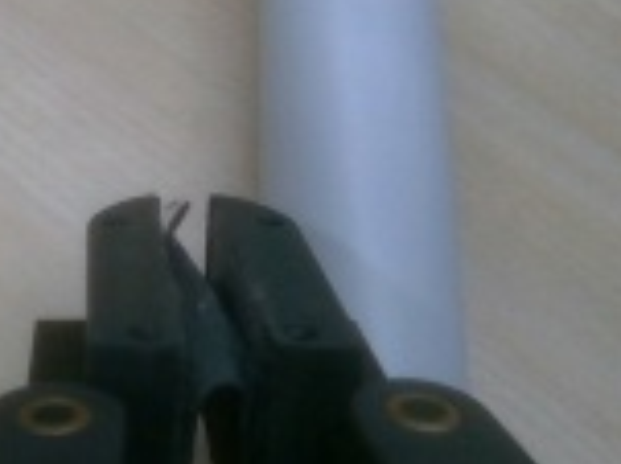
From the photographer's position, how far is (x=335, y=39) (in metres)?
0.116

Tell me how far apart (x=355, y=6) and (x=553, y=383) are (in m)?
0.060

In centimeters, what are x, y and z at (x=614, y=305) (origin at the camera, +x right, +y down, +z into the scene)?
(4.2, 1.1, 14.2)

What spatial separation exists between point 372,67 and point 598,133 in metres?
0.052

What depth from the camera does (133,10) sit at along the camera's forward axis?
0.146 meters

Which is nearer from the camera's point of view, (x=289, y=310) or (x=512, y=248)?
(x=289, y=310)

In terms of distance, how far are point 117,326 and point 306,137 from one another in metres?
0.044

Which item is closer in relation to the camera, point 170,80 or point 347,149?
point 347,149

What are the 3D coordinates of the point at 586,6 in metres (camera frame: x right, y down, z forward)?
(0.044, -0.037, 0.159)

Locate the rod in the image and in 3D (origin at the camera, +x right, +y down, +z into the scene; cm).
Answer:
(351, 26), at (0.5, -2.6, 11.7)

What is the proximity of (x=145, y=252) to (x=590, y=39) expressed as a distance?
0.319ft

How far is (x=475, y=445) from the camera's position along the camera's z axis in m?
0.072

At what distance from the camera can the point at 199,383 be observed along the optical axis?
0.263ft

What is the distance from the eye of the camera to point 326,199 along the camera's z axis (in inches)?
4.21

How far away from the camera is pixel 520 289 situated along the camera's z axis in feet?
0.461

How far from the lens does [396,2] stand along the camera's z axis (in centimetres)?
12.0

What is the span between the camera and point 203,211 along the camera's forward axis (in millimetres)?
133

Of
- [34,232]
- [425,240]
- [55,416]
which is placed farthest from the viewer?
[34,232]
